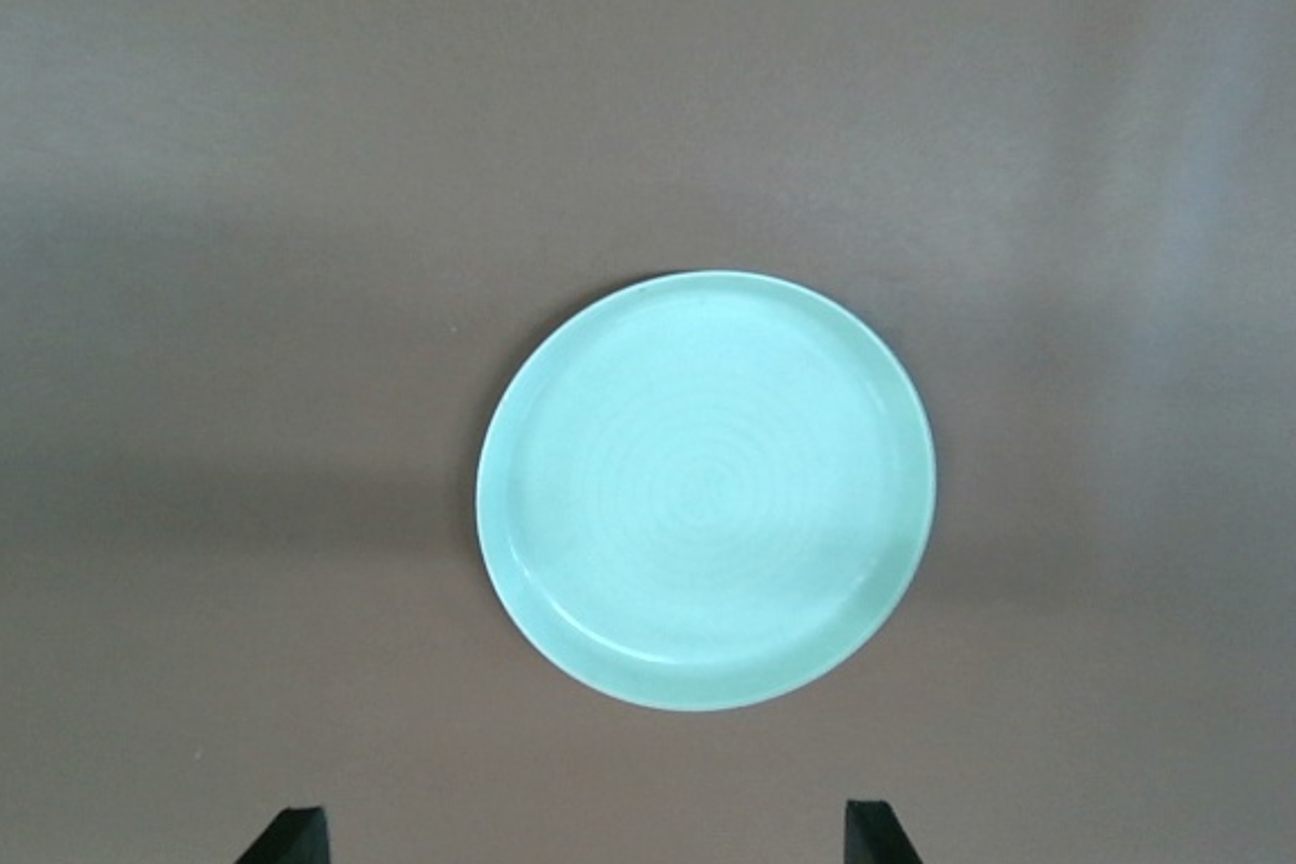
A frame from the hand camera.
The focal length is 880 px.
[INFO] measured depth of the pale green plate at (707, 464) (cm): 36.2
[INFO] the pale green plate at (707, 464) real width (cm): 18.9
